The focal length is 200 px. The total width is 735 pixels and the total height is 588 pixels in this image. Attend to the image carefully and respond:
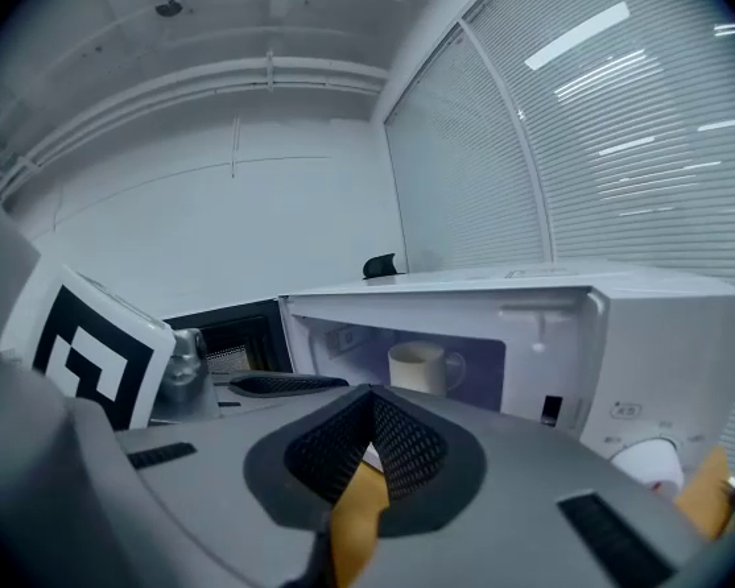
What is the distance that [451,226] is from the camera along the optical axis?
44.01 inches

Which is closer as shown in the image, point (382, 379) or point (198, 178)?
point (382, 379)

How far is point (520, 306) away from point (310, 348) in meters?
0.311

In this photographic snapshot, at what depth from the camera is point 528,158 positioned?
22.94 inches

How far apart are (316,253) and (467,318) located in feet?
5.685

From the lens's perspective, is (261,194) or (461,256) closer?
(461,256)

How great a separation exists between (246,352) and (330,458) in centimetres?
27.5

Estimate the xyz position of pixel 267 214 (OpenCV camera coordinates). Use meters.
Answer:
(-0.889, -0.706, 1.591)

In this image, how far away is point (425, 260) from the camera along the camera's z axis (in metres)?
1.439

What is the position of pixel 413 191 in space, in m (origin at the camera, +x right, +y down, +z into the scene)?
(0.350, -0.780, 1.396)

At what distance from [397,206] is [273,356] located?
164.9 centimetres

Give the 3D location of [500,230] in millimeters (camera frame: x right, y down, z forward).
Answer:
(632, -304, 815)

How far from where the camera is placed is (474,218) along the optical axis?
37.39 inches

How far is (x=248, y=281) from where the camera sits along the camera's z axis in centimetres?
157.0

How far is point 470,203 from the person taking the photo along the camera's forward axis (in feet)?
3.117

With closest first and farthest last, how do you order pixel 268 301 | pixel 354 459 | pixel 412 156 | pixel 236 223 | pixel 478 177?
1. pixel 354 459
2. pixel 268 301
3. pixel 478 177
4. pixel 412 156
5. pixel 236 223

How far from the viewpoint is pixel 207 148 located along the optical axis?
1362mm

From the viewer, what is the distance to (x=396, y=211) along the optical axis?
5.409ft

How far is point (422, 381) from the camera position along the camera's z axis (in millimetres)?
253

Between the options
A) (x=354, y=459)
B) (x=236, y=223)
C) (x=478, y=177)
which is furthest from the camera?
(x=236, y=223)

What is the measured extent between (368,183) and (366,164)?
0.231 m

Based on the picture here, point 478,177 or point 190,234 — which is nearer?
point 478,177

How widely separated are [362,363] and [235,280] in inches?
62.62
